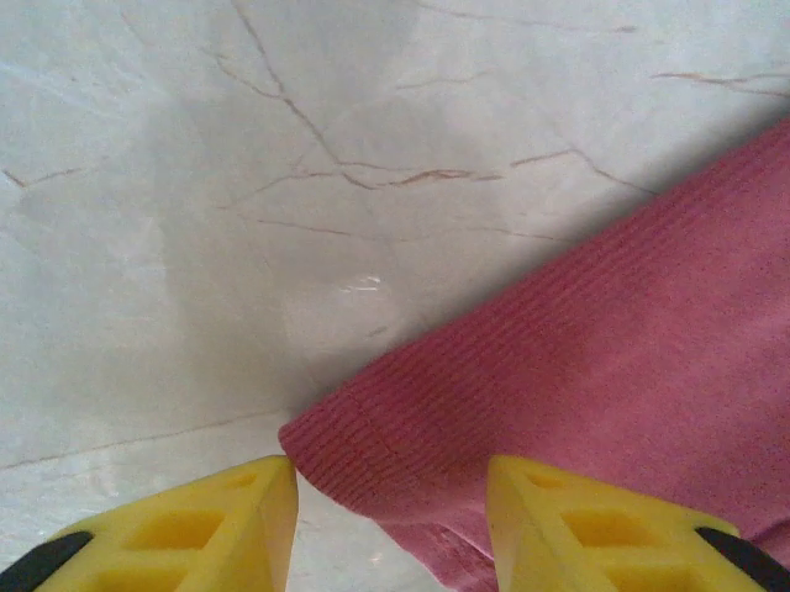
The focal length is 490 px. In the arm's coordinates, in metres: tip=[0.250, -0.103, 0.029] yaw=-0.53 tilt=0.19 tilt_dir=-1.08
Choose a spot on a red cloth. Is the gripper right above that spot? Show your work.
Red cloth: pixel (630, 366)
Where the gripper would land: (386, 453)
Offset right in the picture ≈ 0.053 m
Offset up in the picture ≈ 0.012 m
Picture right, in the arm's axes = (cos(yaw), sin(yaw)) = (cos(-0.53), sin(-0.53)) = (0.863, -0.506)
Picture up, in the arm's axes = (-sin(yaw), cos(yaw)) = (0.506, 0.863)
Move = offset right × picture right + offset up × picture up = 0.053 × (0.863, -0.506) + 0.012 × (0.506, 0.863) = (0.052, -0.016) m
Target = tip + move = (0.250, -0.103) + (0.052, -0.016) = (0.302, -0.119) m
Length of the move = √(0.052² + (-0.016)²) = 0.054 m
Lined up (within 0.02 m)? 0.054 ≥ 0.02, so no
